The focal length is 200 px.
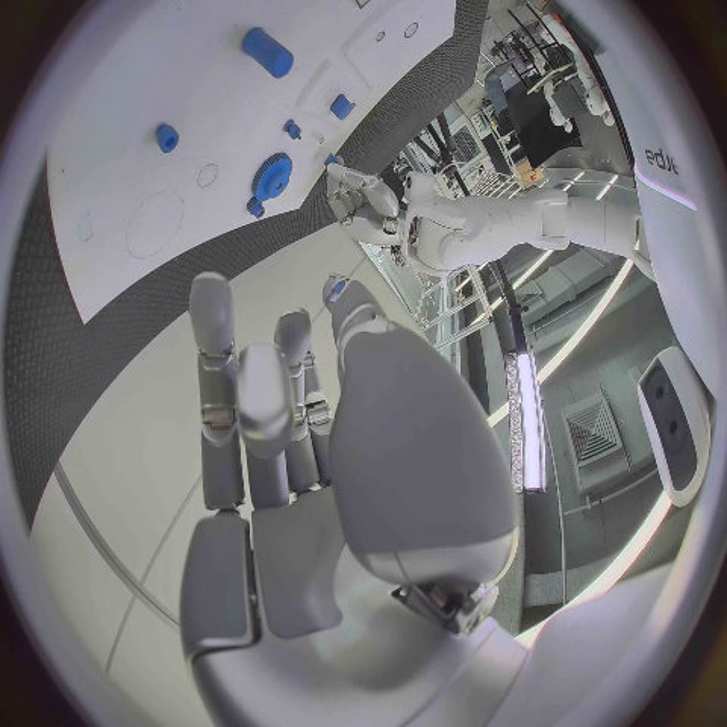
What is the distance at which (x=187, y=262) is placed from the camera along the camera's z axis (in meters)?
0.203

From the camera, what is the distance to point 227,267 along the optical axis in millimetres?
323

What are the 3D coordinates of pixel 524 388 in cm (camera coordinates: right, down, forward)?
(54.7, 6.4, 53.2)

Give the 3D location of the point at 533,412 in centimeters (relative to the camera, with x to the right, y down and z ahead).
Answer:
(55.0, 12.2, 48.8)

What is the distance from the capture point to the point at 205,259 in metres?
0.238

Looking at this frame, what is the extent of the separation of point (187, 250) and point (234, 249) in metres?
0.117

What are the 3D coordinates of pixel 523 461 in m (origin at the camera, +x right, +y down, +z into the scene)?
(0.492, 0.230, 0.460)

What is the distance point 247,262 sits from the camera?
391 mm

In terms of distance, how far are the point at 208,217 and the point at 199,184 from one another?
0.180 ft

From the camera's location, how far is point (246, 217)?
0.249 meters

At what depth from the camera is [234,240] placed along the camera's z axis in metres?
0.272

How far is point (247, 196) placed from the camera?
0.212m

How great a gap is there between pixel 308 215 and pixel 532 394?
784 millimetres

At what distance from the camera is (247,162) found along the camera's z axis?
164 millimetres

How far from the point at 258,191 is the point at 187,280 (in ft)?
0.490

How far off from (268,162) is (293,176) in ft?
0.285

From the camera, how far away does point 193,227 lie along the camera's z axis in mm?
167

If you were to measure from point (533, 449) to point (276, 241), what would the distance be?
2.755ft
